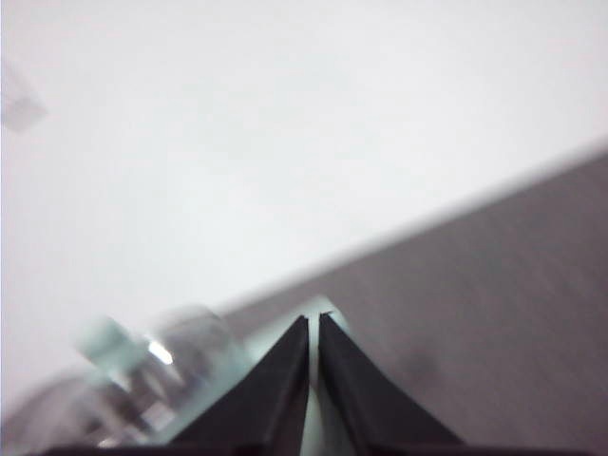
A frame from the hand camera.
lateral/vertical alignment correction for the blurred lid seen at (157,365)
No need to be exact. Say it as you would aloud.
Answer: Left by twelve centimetres and down by fifteen centimetres
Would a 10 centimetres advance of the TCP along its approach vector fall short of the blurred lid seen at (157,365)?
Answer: Yes
